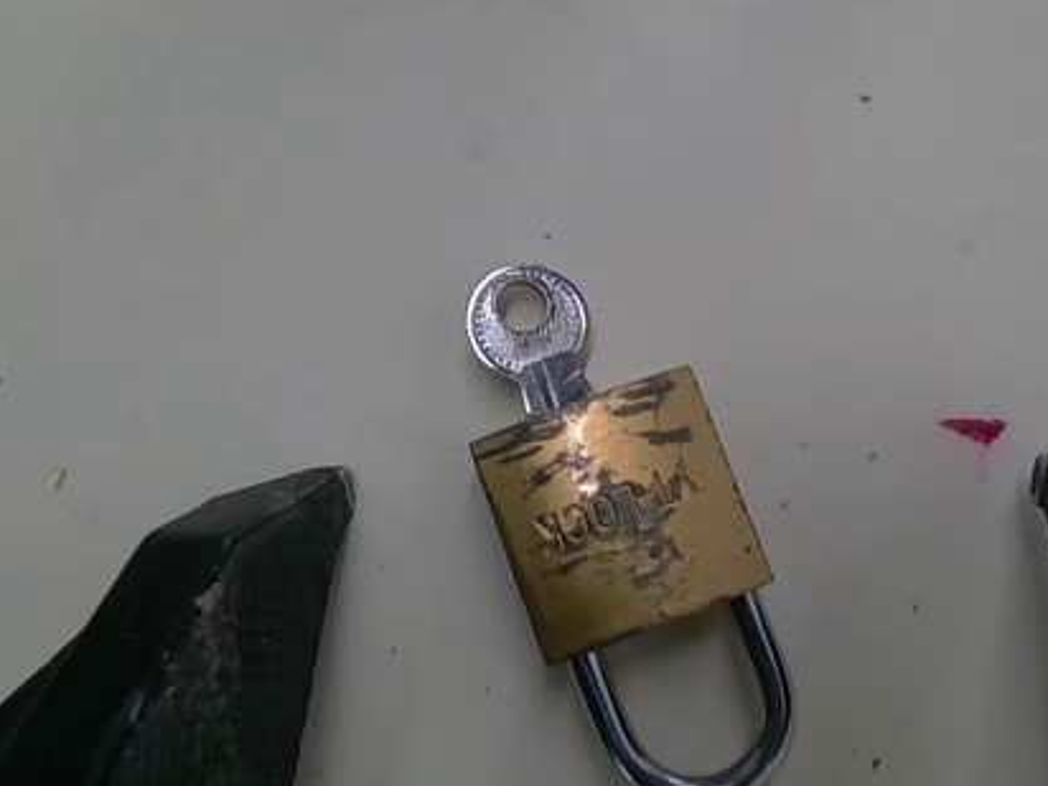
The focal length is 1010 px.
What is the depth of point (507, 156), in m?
0.116
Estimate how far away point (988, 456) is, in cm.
11.1
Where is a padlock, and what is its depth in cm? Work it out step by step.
Position in the image: (621, 517)
Opposite edges: (515, 573), (738, 488)
Size in pixels = sqrt((738 - 515)^2 + (573 - 488)^2) = 239 px
Real size ≈ 2.3 cm
Distance from the camera = focal length * real size / size in pixels = 1010 * 2.3 / 239 = 9.7 cm
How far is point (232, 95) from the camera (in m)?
0.117
